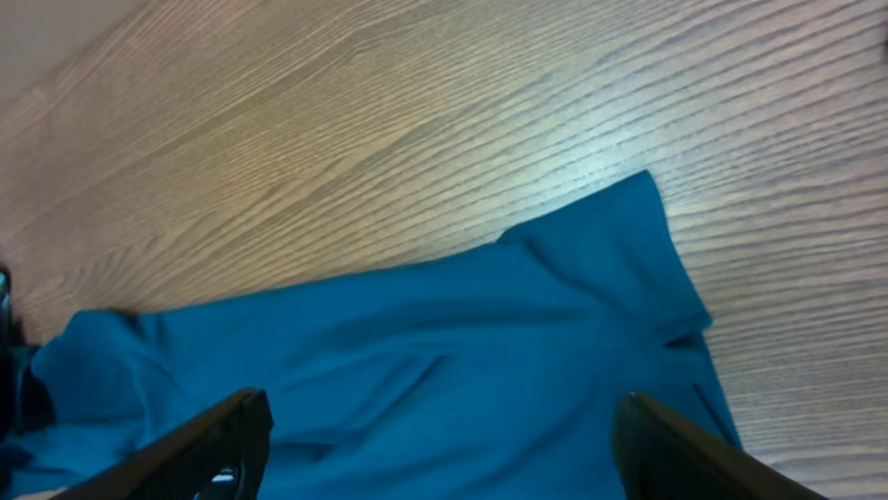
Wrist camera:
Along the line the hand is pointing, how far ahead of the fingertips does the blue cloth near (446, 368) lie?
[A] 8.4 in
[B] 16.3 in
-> [A]
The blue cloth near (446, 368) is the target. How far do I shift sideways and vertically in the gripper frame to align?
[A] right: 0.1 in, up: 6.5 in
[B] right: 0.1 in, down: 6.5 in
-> [B]
